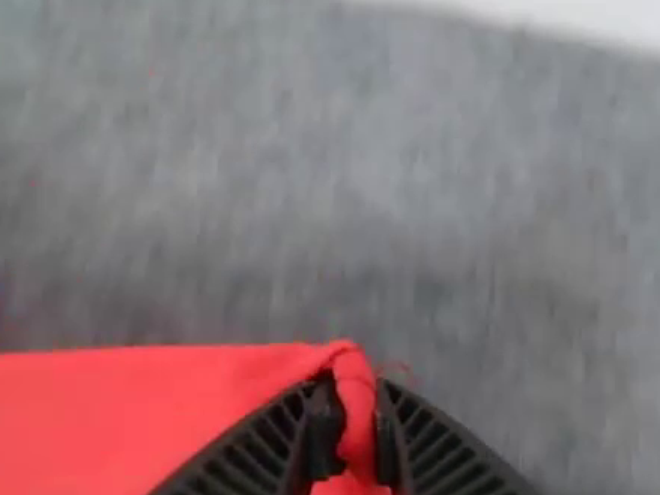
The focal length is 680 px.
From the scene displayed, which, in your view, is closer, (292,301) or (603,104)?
(292,301)

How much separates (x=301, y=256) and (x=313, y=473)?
195 millimetres

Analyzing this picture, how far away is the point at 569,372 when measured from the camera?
301 mm

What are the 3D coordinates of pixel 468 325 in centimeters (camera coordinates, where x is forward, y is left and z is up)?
(30.5, -6.3, -3.6)

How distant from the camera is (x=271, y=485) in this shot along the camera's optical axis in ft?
0.333

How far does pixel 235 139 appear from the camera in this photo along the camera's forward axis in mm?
328

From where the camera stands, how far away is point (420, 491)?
9.9 centimetres

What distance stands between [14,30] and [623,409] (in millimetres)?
335

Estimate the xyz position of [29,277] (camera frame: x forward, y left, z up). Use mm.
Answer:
(302, 126, -13)

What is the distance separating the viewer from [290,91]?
13.34 inches

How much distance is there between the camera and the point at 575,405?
0.296m

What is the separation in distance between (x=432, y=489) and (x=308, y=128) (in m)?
0.254

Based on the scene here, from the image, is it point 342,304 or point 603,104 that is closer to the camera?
point 342,304

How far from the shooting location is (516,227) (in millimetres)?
322

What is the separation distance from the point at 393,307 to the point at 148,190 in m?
0.122

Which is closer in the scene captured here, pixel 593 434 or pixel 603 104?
pixel 593 434

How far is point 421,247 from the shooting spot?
315 millimetres

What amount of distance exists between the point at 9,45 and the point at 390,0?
184 millimetres

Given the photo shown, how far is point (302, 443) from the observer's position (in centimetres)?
11.4

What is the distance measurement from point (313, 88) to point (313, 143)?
3.0cm

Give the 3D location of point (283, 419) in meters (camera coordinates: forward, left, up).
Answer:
(0.119, 0.008, -0.030)
